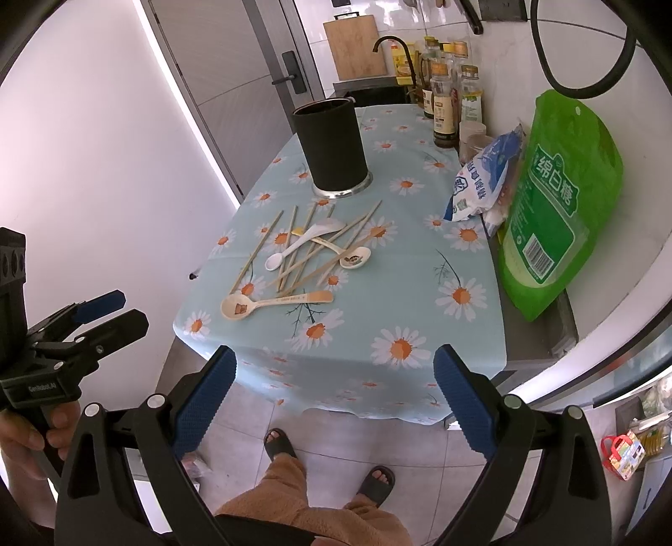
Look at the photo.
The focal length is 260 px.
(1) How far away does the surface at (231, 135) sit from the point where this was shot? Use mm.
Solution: Around 1468 millimeters.
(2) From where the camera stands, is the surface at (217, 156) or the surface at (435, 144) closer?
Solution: The surface at (435, 144).
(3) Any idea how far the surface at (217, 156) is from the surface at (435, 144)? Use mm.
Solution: Around 1656 millimeters.
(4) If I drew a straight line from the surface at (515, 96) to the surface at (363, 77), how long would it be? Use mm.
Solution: Around 1111 millimeters.
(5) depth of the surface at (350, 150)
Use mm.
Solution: Around 396 millimeters.
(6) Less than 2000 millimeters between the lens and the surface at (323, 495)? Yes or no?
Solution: Yes.
